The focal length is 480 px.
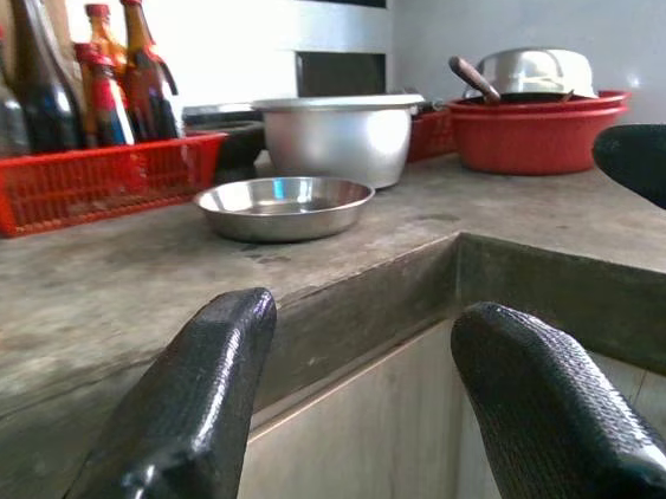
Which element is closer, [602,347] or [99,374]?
[99,374]

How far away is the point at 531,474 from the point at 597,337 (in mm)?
391

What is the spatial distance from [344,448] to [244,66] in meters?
0.750

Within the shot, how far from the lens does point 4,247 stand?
49.2 centimetres

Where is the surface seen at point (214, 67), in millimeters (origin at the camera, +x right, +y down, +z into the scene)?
(-219, -335, 890)

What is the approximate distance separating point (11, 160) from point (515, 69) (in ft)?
2.255

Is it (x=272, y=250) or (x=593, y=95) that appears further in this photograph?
(x=593, y=95)

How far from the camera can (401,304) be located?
43.7cm

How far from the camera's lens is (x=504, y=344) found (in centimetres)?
8.4

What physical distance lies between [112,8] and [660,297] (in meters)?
0.730

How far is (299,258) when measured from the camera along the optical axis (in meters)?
0.422

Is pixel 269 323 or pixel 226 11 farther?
pixel 226 11

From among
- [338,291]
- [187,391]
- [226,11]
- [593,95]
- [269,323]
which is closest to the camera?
[187,391]

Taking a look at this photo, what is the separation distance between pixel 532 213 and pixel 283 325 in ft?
1.103

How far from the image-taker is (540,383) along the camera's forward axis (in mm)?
70

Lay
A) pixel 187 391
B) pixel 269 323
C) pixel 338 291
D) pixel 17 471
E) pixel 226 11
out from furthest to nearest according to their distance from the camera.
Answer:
pixel 226 11, pixel 338 291, pixel 17 471, pixel 269 323, pixel 187 391

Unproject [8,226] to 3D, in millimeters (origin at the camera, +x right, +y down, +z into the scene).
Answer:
(-351, -25, 516)

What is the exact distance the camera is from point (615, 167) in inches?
9.52

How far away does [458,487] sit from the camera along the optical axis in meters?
0.621

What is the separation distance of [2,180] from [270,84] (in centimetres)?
58.2

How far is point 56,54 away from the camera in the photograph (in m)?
0.567

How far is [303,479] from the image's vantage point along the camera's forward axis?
0.398 meters

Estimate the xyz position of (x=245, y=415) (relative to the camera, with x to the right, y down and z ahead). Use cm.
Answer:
(-1.5, 2.8, 7.9)
